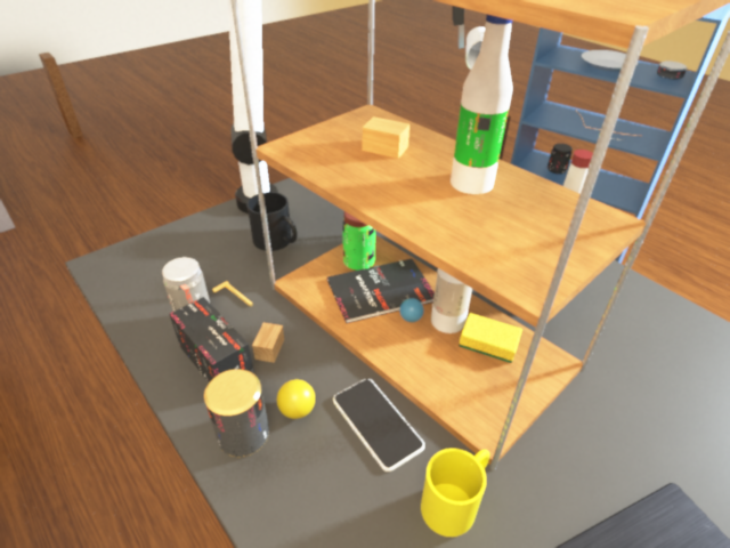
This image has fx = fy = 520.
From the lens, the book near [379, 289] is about 0.967 m away.
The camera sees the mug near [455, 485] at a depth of 0.700 m.
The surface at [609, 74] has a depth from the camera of 1.759 m.
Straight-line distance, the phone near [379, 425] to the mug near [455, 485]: 0.136 m.
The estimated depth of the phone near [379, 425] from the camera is 0.766 m.
